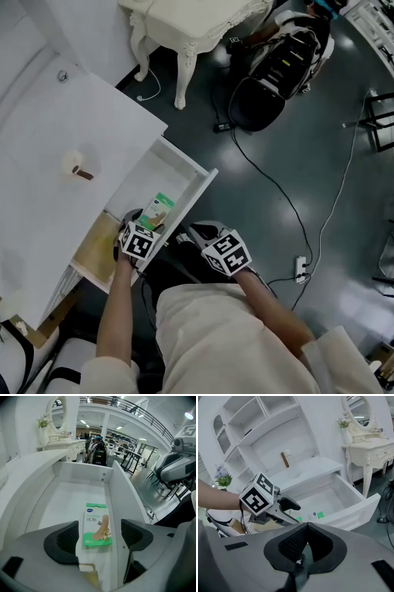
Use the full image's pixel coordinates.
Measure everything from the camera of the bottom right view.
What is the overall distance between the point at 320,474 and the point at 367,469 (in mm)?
570

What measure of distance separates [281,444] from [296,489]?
0.631 meters

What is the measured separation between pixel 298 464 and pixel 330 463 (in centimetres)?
37.3

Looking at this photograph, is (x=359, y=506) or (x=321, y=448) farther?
(x=321, y=448)

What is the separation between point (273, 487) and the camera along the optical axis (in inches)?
7.44

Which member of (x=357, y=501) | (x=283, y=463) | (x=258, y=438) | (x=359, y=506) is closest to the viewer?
(x=359, y=506)

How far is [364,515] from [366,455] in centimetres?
60.3

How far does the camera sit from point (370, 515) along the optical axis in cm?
13.9

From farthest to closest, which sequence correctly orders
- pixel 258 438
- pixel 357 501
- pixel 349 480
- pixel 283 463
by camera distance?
pixel 349 480
pixel 258 438
pixel 283 463
pixel 357 501

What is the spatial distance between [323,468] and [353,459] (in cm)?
60.1

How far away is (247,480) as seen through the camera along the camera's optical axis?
0.873 m

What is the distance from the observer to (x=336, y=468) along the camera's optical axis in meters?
0.267

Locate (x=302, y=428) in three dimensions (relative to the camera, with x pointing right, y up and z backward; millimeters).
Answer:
(40, 729, -568)

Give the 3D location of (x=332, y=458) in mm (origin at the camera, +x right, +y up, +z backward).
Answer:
(476, 475, -742)

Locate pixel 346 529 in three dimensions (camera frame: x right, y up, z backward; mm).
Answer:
(166, -126, -178)

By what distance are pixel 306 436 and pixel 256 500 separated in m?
0.841

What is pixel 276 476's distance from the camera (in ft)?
2.297

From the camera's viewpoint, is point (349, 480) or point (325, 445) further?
point (349, 480)

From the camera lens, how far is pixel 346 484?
224 mm

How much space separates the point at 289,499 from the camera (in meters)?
0.270

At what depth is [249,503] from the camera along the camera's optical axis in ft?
0.485

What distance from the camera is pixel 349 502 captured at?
228mm

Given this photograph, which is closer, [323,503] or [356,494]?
[356,494]
